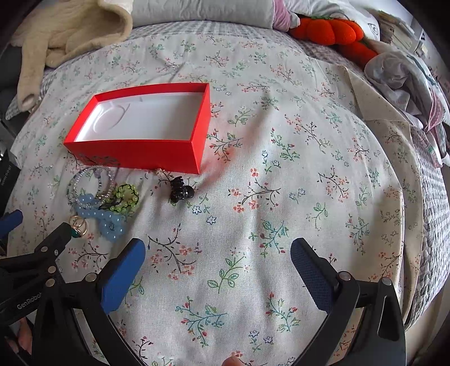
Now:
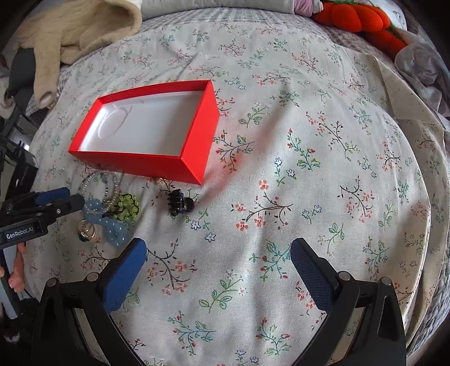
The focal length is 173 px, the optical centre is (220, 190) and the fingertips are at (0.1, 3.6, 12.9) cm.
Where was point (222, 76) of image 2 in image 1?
[211, 83]
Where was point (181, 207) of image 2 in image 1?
[183, 192]
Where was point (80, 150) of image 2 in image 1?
[78, 141]
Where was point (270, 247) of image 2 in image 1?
[266, 225]
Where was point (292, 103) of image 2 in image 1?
[273, 107]
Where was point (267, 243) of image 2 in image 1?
[263, 222]
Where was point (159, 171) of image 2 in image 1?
[160, 161]
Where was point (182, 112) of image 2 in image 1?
[182, 110]
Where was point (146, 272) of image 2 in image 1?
[150, 260]
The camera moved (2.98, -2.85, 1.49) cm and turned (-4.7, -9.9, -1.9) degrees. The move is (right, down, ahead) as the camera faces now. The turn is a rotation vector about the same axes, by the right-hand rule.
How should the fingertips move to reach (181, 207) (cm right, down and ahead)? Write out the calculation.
Match in image 1: (183, 192)
Lens distortion: small
Corrected for the turn = (183, 192) rotated by (4.7, 9.9, 1.9) degrees = (214, 177)
Shift in x = 214 − 181 = 33 px
Pixels from centre = 214 − 220 = -6 px
Depth = (focal length × move right − pixels from centre × move ahead) ÷ shift = (173 × 2.98 − (-6) × 1.49) ÷ 33 = (515.54 − (-8.94)) ÷ 33 = 524.48 ÷ 33 = 15.9 cm
Right of the camera = (x − centre x) × depth ÷ focal length = (181 − 220) × 15.9 ÷ 173 = -3.6 cm
Down from the camera = (y − centre y) × depth ÷ focal length = (207 − 190) × 15.9 ÷ 173 = 1.6 cm
Offset = (right, down, depth) − fingertips = (-3.6, 1.6, 15.9) − (0.1, 3.6, 12.9) = (-3.7, -2.0, 3.0) cm
Between the fingers? no
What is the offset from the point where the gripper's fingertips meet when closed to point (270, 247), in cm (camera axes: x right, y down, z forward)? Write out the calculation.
Match in image 1: (266, 225)
Lens distortion: small
Corrected for the turn = (266, 225) rotated by (4.7, 9.9, 1.9) degrees = (298, 214)
Shift in y = 214 − 247 = -33 px
Pixels from centre = 214 − 190 = 24 px
Depth = (focal length × move down − pixels from centre × move ahead) ÷ shift = (173 × (-2.85) − 24 × 1.49) ÷ (-33) = (-493.05 − 35.76) ÷ (-33) = -528.81 ÷ (-33) = 16.0 cm
Right of the camera ≈ 5.0 cm
Down from the camera ≈ 5.6 cm
Offset = (right, down, depth) − fingertips = (5.0, 5.6, 16.0) − (0.1, 3.6, 12.9) = (4.9, 2.0, 3.1) cm
Between the fingers? no
